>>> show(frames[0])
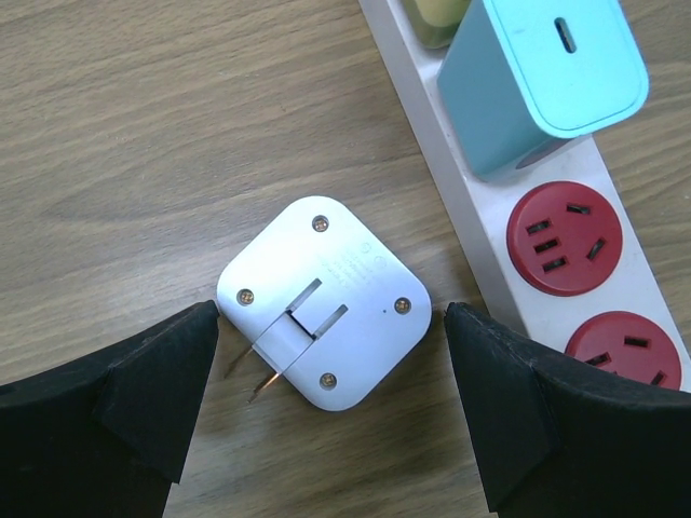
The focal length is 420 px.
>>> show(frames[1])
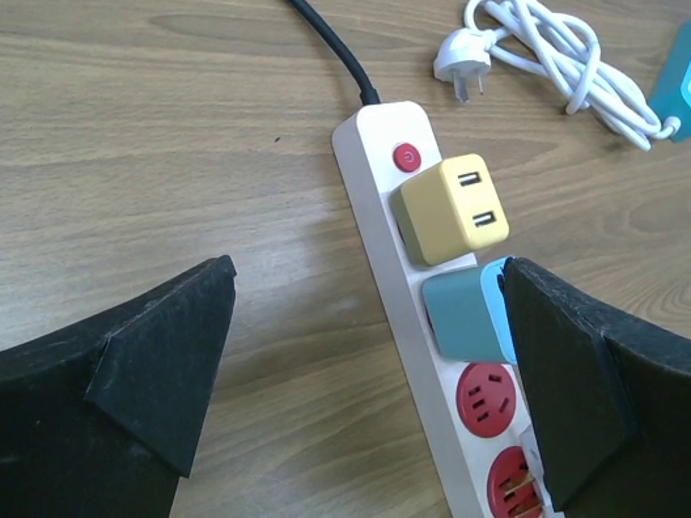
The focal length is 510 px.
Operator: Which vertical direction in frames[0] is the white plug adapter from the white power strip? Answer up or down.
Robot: Down.
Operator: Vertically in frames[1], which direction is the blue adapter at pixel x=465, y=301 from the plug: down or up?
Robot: Down.
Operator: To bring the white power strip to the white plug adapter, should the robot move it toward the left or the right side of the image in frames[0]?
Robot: Left.
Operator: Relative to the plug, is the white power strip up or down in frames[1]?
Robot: Down.
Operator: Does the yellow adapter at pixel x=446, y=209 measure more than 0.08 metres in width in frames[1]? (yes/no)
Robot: No.
